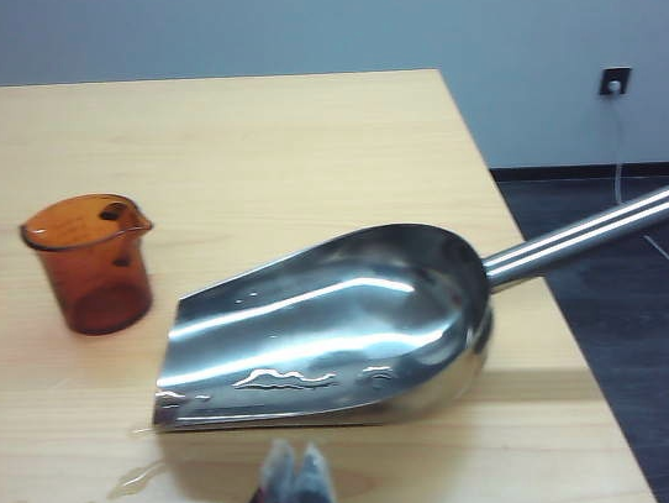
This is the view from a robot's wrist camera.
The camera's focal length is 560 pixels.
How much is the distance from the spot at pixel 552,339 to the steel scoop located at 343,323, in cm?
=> 11.7 cm
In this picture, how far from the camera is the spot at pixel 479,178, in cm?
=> 46.4 cm
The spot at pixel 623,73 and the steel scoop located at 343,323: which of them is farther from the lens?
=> the spot at pixel 623,73
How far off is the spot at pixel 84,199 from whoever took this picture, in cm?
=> 33.3 cm
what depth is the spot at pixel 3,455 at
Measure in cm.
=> 26.0 cm
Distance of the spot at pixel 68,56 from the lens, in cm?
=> 169.0 cm
